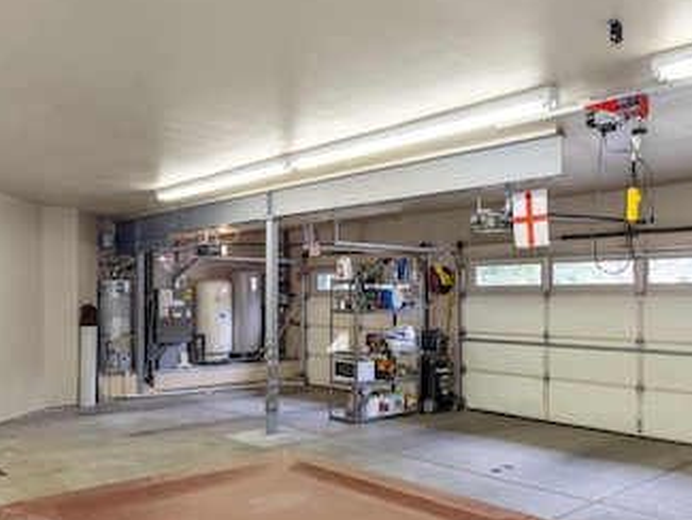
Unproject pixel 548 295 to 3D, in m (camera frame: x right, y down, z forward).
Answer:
(2.59, 0.48, 8.44)

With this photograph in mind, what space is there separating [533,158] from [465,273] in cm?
466

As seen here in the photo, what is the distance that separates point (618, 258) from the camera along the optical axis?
7858mm

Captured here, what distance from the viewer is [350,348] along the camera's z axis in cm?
842

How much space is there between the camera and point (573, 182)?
723cm

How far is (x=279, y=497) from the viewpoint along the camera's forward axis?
100 inches

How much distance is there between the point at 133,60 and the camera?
3.52 metres

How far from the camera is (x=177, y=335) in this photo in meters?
10.2

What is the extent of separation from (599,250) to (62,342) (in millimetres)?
7303

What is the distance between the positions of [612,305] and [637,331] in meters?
0.42

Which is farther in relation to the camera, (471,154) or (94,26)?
(471,154)

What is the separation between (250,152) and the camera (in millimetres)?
5725

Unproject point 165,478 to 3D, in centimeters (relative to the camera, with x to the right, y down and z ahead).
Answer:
(-78, 94, 261)

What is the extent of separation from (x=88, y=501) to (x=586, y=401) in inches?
273

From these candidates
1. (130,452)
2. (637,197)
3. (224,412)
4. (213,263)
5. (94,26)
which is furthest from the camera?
(213,263)

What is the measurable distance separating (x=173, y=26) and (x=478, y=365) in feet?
23.3

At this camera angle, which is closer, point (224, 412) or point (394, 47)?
point (394, 47)

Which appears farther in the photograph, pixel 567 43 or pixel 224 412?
pixel 224 412

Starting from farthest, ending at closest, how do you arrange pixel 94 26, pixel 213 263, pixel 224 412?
pixel 213 263
pixel 224 412
pixel 94 26

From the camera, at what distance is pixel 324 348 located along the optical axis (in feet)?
36.9

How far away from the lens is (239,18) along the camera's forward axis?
9.96 feet

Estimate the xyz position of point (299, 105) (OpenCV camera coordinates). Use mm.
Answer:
(-330, -1033, 4366)

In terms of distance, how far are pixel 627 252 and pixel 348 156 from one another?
13.1 ft
